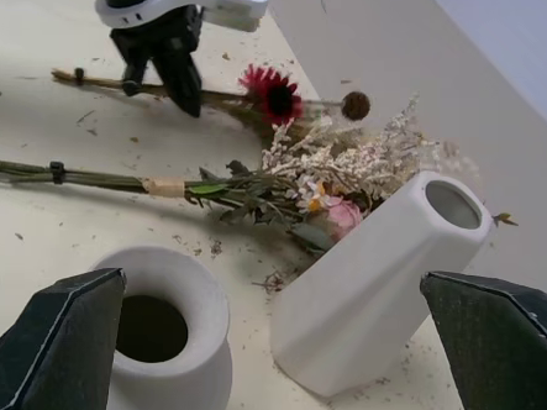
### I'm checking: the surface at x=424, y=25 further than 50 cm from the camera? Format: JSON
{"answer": true}

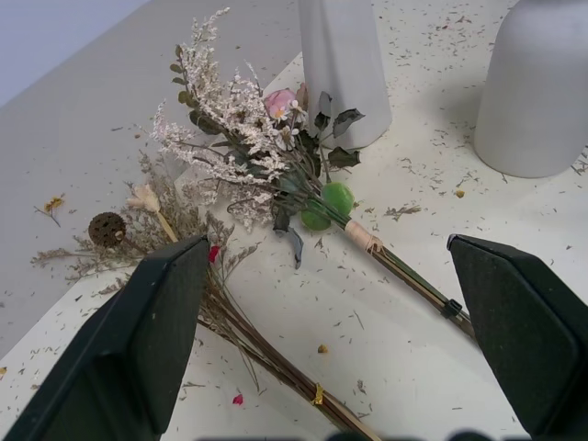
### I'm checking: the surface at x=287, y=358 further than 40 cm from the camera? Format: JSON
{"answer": false}

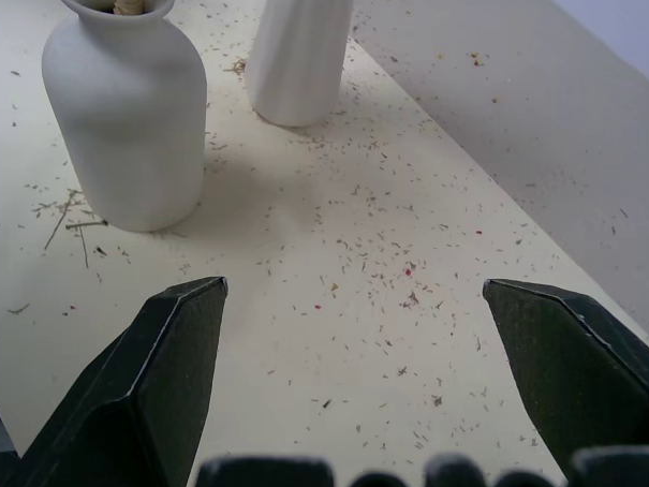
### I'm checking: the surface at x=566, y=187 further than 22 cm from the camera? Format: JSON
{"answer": true}

